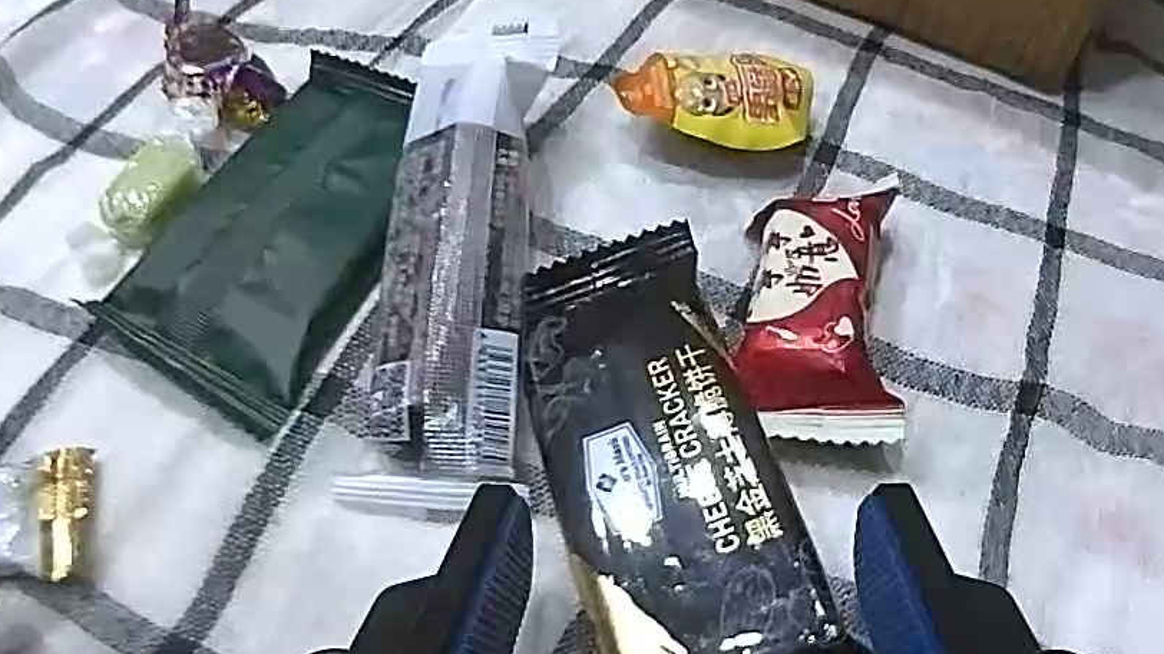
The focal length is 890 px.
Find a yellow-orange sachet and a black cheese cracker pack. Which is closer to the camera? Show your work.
Yellow-orange sachet: pixel (717, 102), depth ~ 19.5 cm
Black cheese cracker pack: pixel (681, 501), depth ~ 13.0 cm
Comparison: 13.0 < 19.5
Closer to the camera: black cheese cracker pack
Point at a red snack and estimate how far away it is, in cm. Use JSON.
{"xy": [817, 329], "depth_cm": 15.2}
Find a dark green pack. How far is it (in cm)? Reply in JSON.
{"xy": [265, 243], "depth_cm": 16.0}
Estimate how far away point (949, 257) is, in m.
0.193
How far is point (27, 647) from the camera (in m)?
0.108
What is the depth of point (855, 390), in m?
0.149
